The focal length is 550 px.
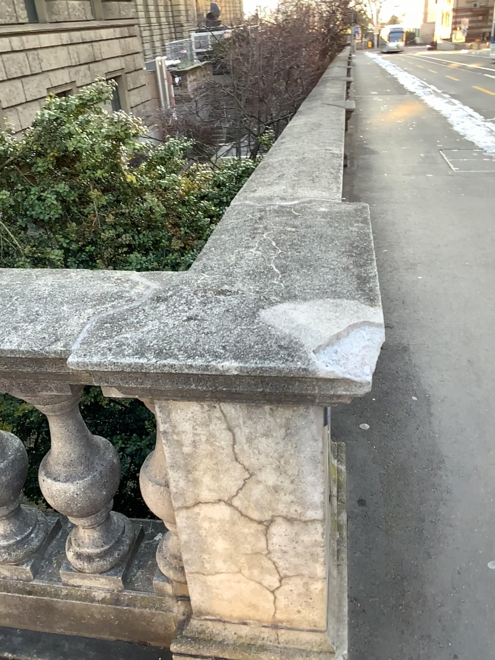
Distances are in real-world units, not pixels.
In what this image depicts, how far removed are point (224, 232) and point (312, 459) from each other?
2.10 ft

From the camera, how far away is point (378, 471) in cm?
212

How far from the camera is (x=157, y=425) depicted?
1.16m

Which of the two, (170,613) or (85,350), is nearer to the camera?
(85,350)

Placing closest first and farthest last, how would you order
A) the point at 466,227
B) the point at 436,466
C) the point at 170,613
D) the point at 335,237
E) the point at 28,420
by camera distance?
the point at 335,237, the point at 170,613, the point at 436,466, the point at 28,420, the point at 466,227

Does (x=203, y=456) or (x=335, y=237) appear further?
(x=335, y=237)

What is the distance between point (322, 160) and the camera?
2.19 meters

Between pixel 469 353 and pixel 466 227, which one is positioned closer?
pixel 469 353

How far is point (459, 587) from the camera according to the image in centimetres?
166

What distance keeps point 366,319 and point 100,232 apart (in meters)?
2.03

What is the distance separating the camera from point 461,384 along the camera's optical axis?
2.62 meters

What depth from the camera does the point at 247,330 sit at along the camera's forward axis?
96cm

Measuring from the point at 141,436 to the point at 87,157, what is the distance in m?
1.28

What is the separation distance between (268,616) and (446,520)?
0.82 metres

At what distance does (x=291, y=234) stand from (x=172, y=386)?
1.85ft

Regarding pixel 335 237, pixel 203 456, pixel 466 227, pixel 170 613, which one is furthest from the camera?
pixel 466 227

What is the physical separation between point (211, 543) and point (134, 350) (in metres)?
0.60

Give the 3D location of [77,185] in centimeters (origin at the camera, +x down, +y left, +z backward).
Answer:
(-68, 84, -270)

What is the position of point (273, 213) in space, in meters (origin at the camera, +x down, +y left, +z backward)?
(-0.30, -0.08, -1.52)

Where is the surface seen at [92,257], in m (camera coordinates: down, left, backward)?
(-0.33, 0.77, -2.73)

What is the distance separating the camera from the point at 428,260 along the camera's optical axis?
4082 mm

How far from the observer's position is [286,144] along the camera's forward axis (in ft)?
8.57

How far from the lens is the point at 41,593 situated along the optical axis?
1561 mm
